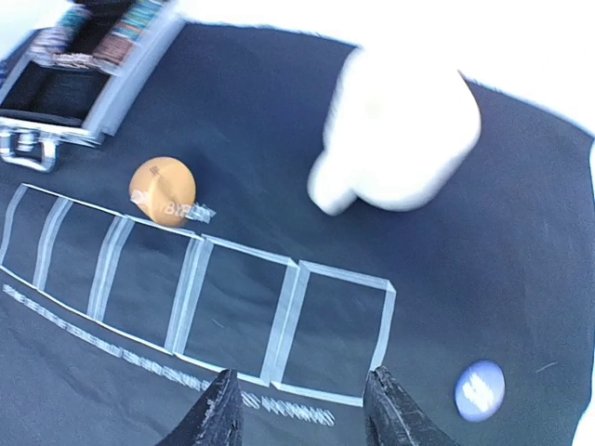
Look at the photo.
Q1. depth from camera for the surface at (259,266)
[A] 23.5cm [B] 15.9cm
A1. [A]

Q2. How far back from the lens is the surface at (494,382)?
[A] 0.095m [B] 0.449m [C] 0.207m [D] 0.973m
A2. [C]

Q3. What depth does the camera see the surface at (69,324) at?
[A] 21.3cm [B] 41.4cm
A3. [A]

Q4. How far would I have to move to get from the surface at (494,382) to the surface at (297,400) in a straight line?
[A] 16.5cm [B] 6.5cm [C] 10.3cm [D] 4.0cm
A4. [A]

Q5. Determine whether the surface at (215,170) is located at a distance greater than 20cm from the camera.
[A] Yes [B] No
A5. [A]

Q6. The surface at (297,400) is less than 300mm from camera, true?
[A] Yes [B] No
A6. [A]

